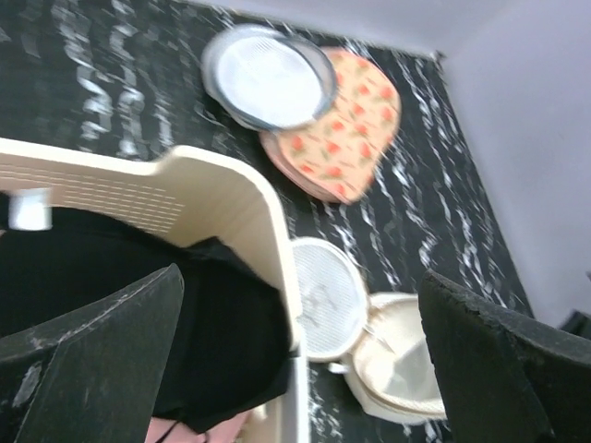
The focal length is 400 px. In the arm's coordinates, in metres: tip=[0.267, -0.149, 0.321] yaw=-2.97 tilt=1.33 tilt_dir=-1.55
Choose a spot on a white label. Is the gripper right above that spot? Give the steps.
White label: pixel (29, 208)
Where the gripper would land: (134, 351)
Offset right in the picture ≈ -0.102 m
Offset up in the picture ≈ 0.060 m
Picture right, in the arm's axes = (cos(yaw), sin(yaw)) = (cos(-2.97), sin(-2.97)) = (-0.985, -0.171)
Picture up, in the arm's axes = (-sin(yaw), cos(yaw)) = (0.171, -0.985)
Move = offset right × picture right + offset up × picture up = -0.102 × (-0.985, -0.171) + 0.060 × (0.171, -0.985) = (0.111, -0.042) m
Goal = tip + move = (0.267, -0.149) + (0.111, -0.042) = (0.378, -0.191) m
Distance to move = √(0.111² + (-0.042)²) = 0.119 m
Lined up (within 0.02 m)? 0.119 ≥ 0.02, so no
